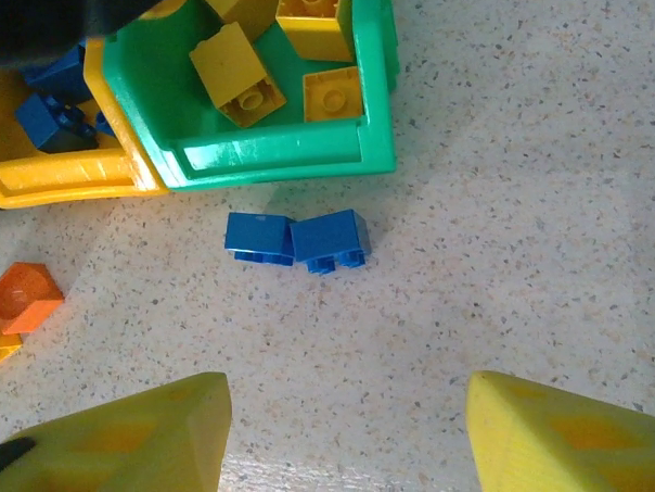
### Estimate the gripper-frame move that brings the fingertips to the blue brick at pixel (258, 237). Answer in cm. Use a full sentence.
Move 4.2 cm to the left, 2.0 cm down and 11.7 cm forward.

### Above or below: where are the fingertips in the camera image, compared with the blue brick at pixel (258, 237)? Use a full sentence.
In the camera image, the fingertips are below the blue brick at pixel (258, 237).

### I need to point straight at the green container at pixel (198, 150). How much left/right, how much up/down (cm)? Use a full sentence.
To center the green container at pixel (198, 150) on the tool axis, the gripper moves 7.1 cm to the left and 1.8 cm up.

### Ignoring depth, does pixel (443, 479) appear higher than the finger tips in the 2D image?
No.

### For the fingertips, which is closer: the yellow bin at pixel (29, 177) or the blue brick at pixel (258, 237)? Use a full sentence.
Measured against the yellow bin at pixel (29, 177) and the blue brick at pixel (258, 237), the gripper tips sit closer to the blue brick.

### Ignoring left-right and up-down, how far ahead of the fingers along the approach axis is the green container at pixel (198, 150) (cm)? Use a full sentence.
Moving straight along its axis, the tool tip reaches the level of the green container at pixel (198, 150) after 13.4 cm.

